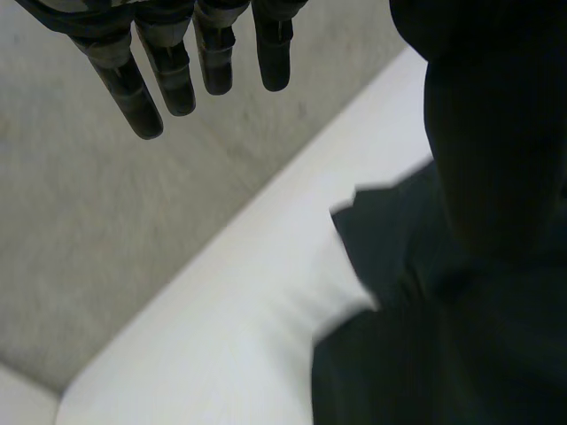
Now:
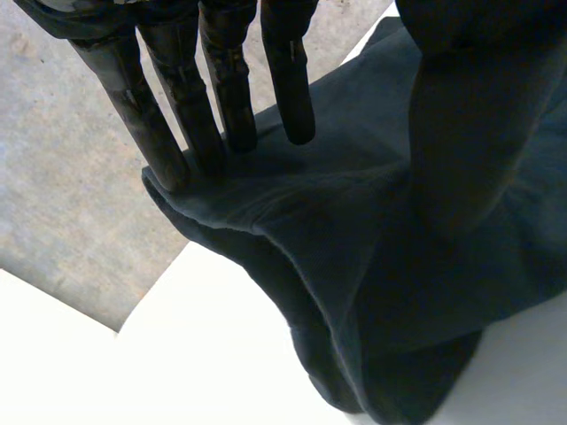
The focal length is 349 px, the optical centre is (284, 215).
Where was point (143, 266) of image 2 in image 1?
[94, 331]
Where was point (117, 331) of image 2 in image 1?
[60, 395]
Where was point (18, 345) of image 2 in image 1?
out of view
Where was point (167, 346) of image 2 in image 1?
out of view
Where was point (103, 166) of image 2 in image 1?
[68, 236]
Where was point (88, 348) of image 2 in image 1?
[29, 421]
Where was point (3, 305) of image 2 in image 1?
out of view
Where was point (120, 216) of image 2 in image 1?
[79, 284]
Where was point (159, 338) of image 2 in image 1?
[114, 419]
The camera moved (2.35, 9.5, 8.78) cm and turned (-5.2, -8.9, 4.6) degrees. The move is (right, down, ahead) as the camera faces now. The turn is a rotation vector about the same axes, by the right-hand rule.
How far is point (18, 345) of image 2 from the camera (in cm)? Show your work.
Same point in image 1: out of view, so can't triangulate
Estimated depth ~ 46.9 cm
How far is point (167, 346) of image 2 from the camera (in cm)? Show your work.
Same point in image 1: out of view, so can't triangulate
Estimated depth ~ 40.3 cm
